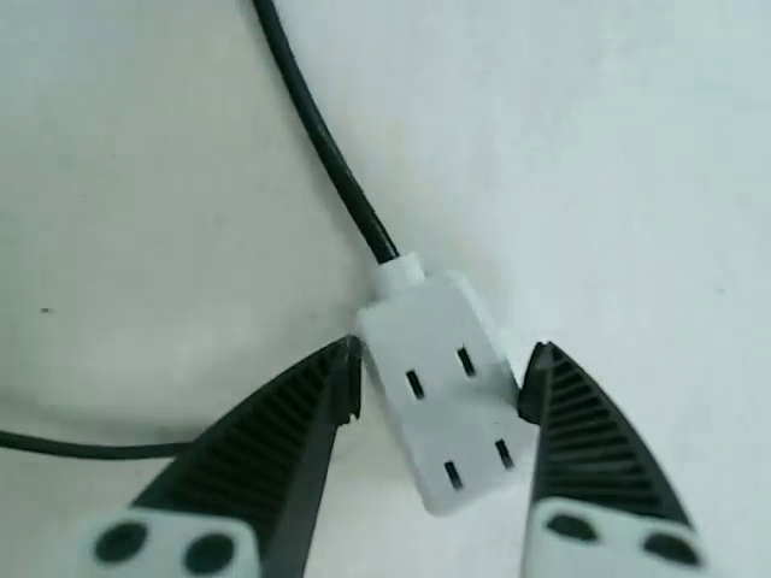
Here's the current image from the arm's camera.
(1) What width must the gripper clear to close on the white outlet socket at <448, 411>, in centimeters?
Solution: Roughly 3.1 cm.
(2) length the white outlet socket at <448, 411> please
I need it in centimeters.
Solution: 5.7 cm or so.
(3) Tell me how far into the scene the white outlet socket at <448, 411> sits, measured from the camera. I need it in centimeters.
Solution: About 12.4 cm.
